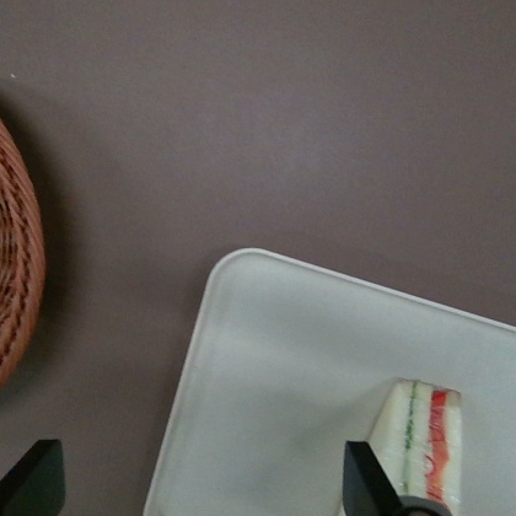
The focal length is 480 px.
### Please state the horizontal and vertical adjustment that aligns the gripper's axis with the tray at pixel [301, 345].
right: 5.8 cm; down: 2.0 cm

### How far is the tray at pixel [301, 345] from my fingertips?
roughly 20.7 cm

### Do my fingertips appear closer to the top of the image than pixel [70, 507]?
yes

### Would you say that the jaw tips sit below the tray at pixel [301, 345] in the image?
yes

